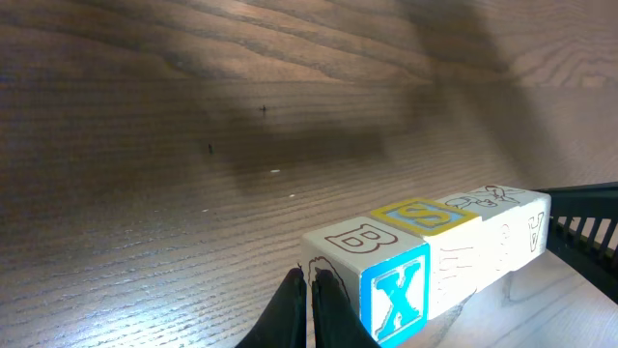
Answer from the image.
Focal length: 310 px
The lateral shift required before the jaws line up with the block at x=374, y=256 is 0.02 metres right.
